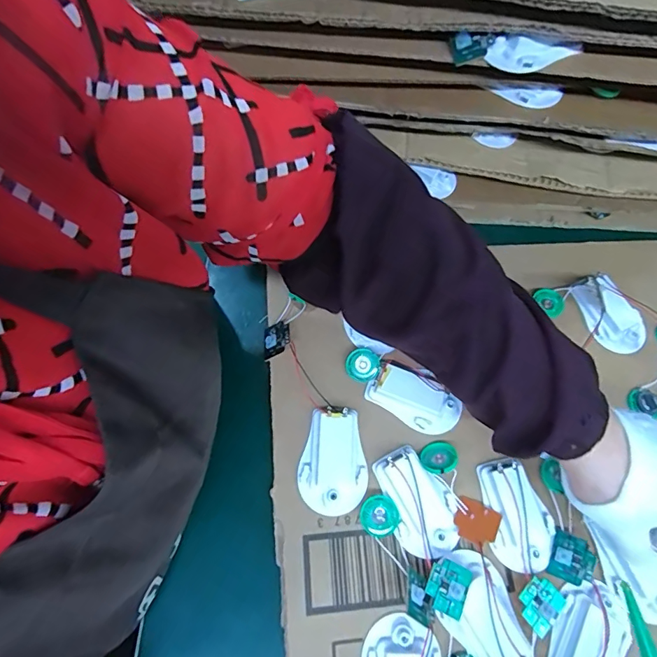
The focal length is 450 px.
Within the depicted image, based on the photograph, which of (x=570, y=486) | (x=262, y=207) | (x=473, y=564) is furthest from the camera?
(x=473, y=564)

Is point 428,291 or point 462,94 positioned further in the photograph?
point 462,94

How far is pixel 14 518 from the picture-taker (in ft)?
0.610

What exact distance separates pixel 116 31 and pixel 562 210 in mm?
428

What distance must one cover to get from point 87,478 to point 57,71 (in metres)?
0.174

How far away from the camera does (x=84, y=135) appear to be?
7.21 inches

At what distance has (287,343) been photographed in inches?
14.80

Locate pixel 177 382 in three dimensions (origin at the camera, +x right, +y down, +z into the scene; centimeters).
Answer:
(-8.5, 3.0, 25.4)

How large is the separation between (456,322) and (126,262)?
180 millimetres

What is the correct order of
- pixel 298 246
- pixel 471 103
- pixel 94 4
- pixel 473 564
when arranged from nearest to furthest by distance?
pixel 94 4 < pixel 298 246 < pixel 473 564 < pixel 471 103

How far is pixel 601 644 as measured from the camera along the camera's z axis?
29.1 cm

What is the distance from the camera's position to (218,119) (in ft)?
0.662

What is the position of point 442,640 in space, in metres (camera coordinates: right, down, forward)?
(0.079, 0.215, 0.305)

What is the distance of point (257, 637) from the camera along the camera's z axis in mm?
310

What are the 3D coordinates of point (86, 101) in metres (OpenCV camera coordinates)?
(-0.094, -0.088, 0.176)

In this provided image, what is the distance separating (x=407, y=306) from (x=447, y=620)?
22.6 centimetres

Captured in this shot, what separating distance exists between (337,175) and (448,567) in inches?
10.58

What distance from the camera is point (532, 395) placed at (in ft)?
0.848

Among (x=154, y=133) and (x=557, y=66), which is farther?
(x=557, y=66)

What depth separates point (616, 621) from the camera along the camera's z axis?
12.04 inches

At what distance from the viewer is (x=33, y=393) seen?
0.193 m

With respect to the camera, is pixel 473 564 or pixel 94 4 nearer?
pixel 94 4

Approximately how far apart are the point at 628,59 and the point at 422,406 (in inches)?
11.93
